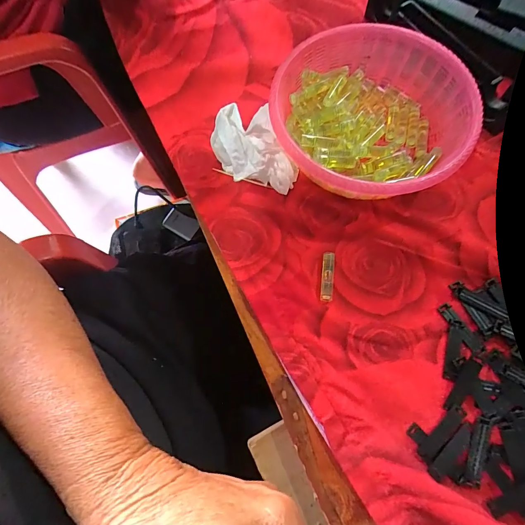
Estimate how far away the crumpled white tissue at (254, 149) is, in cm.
28.1
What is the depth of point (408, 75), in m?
0.27
